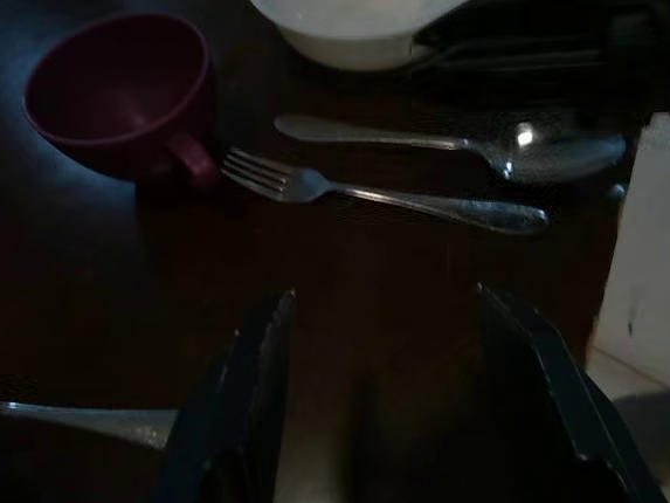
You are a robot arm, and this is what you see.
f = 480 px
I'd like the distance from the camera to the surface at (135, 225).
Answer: 27.8 cm, roughly.
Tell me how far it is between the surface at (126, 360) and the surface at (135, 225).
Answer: Roughly 8.1 cm.
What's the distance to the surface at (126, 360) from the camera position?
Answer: About 23.7 cm from the camera.
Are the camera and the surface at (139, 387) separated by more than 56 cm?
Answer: No
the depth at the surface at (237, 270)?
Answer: About 25.6 cm.
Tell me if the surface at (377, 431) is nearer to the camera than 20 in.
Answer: Yes
